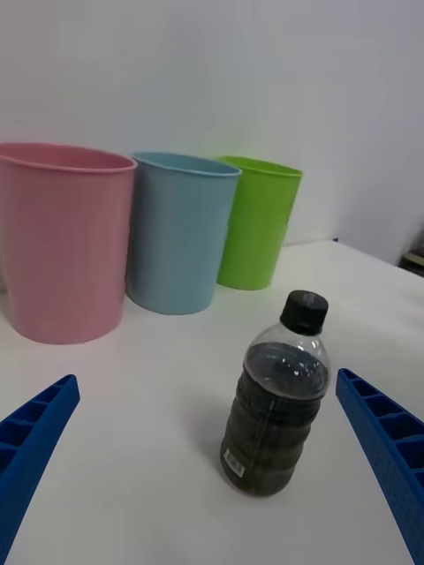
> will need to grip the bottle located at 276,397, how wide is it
I'd say 67 millimetres.
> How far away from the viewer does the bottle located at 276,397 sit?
254 millimetres or so.
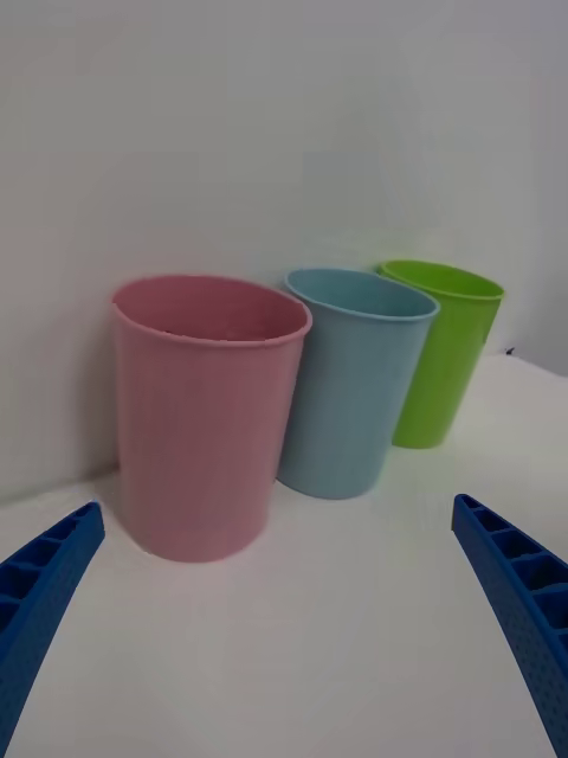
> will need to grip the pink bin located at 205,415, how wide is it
I'd say 144 millimetres.
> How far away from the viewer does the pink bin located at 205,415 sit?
350 millimetres or so.
